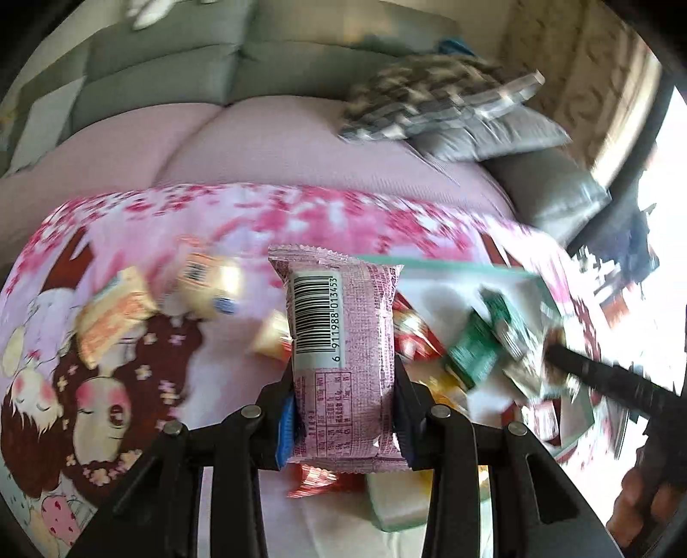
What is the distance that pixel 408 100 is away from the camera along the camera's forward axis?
1.264ft

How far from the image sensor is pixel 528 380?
0.215m

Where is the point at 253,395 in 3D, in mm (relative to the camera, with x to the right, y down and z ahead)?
(-69, 77, 187)

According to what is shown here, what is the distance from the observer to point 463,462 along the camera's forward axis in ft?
0.174

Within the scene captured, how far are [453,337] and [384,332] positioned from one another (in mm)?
175

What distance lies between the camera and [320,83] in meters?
0.635

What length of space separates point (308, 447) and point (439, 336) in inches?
7.60

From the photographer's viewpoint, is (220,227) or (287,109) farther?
(287,109)

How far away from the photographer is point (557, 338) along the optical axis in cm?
13.8

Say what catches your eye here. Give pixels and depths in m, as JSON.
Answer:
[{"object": "sofa", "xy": [275, 145], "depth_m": 0.401}]

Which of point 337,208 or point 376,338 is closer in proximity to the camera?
point 376,338

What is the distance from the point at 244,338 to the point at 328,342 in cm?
13.8

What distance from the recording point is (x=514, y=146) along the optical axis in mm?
437

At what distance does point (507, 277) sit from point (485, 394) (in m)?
0.167

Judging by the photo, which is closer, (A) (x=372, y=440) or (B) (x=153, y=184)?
(A) (x=372, y=440)

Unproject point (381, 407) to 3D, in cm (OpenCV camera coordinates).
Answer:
(1.5, 4.2, 9.4)

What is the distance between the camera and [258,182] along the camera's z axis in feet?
1.144

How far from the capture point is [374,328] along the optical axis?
10.4 cm
